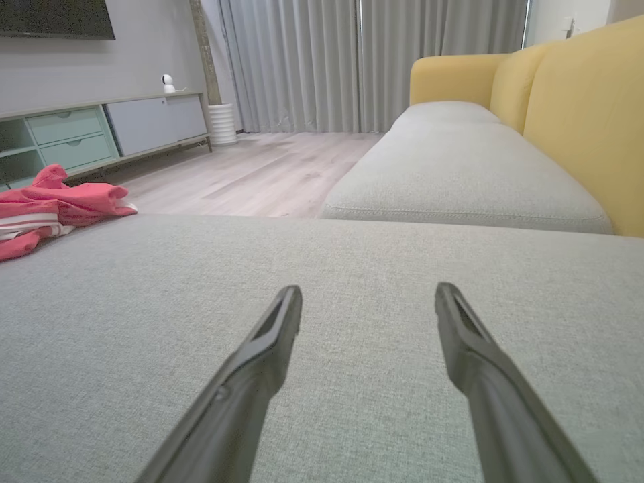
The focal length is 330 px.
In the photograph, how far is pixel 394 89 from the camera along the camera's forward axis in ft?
11.40

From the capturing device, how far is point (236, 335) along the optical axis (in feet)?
0.84

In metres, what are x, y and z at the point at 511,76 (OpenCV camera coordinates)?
(1.012, -0.891, 1.711)

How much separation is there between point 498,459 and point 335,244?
13.06 inches

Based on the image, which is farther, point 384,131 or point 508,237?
point 384,131

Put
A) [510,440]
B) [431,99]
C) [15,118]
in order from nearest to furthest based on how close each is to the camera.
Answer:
1. [510,440]
2. [15,118]
3. [431,99]

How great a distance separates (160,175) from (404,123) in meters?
1.81

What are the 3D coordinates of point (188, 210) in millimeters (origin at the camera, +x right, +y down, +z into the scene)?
(-662, -149, 1768)

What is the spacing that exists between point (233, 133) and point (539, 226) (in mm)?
3385

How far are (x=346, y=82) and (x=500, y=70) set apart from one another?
1808 millimetres

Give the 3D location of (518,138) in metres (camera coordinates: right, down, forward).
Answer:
(0.654, -0.346, 1.052)

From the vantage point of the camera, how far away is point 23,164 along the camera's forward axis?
1.87 meters

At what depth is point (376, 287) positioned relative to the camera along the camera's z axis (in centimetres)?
29.1

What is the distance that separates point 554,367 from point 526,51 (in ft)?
6.26

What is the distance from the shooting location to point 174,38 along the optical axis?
10.202ft

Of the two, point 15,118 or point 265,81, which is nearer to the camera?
point 15,118

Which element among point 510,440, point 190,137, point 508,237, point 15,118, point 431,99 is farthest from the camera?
point 190,137

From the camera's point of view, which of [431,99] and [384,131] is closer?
[431,99]

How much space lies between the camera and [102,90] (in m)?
2.57

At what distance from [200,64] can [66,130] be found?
5.660 ft

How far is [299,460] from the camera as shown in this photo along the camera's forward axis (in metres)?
0.17

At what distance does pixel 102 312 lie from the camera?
309mm

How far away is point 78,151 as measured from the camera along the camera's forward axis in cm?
209.0
